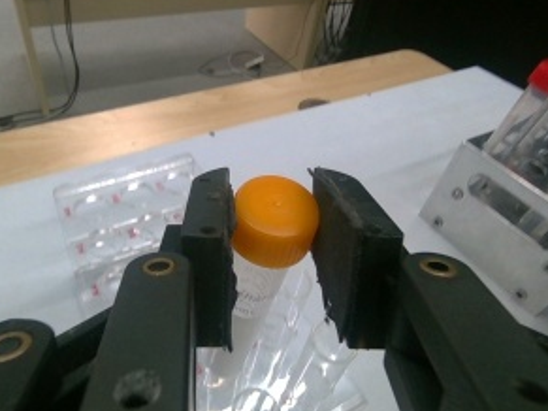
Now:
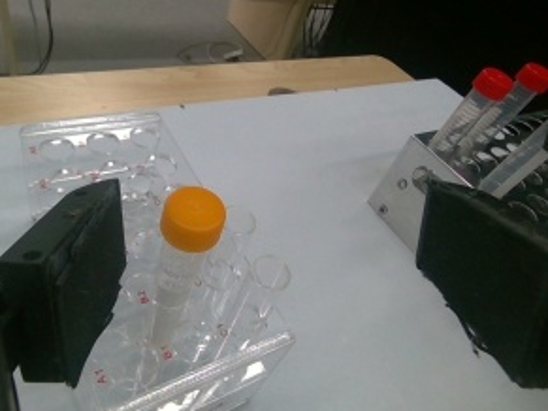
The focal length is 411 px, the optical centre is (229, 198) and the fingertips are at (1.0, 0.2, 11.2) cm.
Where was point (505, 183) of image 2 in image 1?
out of view
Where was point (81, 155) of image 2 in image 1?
[117, 210]
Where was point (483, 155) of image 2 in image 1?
[546, 152]
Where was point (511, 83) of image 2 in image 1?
out of view
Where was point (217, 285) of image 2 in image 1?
[274, 344]
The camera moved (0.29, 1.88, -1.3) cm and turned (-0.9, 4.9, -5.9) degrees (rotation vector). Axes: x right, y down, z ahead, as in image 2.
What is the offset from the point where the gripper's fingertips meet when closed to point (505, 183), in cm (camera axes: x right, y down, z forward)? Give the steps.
Match in image 1: out of view, so can't triangulate
Depth by eye ≈ 26.1 cm
Right of the camera ≈ 17.8 cm
Down from the camera ≈ -0.9 cm
Offset = (right, down, depth) - fingertips = (17.8, -0.9, 26.1) - (1.0, 0.2, 11.2) = (16.8, -1.1, 14.9) cm
Between the fingers? no
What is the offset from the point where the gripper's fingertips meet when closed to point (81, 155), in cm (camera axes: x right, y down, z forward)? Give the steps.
Match in image 1: (117, 210)
Lens distortion: small
Corrected for the turn = (117, 210) rotated by (0.9, -4.9, 5.9) degrees = (78, 190)
Disparity in y = 190 - 155 = 35 px
Pixels from centre = 190 - 198 = -8 px
Depth = (focal length × move down - pixels from centre × move ahead) / disparity = (411 × 1.88 - (-8) × (-1.3)) / 35 = (772.68 - 10.4) / 35 = 762.28 / 35 = 21.8 cm
Right of the camera = (x - centre x) × depth / focal length = (81 - 229) × 21.8 / 411 = -7.9 cm
Down from the camera = (y - centre y) × depth / focal length = (155 - 198) × 21.8 / 411 = -2.3 cm
Offset = (right, down, depth) - fingertips = (-7.9, -2.3, 21.8) - (1.0, 0.2, 11.2) = (-8.9, -2.5, 10.6) cm
Between the fingers? no
